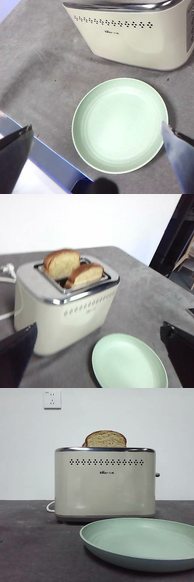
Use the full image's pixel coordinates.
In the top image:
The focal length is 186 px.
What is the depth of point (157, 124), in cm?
36.8
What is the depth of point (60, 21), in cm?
65.8
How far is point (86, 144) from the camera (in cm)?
39.2
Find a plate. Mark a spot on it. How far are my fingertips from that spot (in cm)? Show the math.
Where the fingertips would meet: at (99, 130), depth ≈ 13.4 cm
Plate: at (120, 124), depth ≈ 39.1 cm
Forward = object depth - fingertip depth = 39.1 - 13.4 = 25.7 cm
Right of the fingertips ≈ 4.5 cm
Down from the fingertips ≈ 3.8 cm
Total distance = √(forward² + right² + down²) = √(25.7² + 4.5² + 3.8²) = 26.4 cm
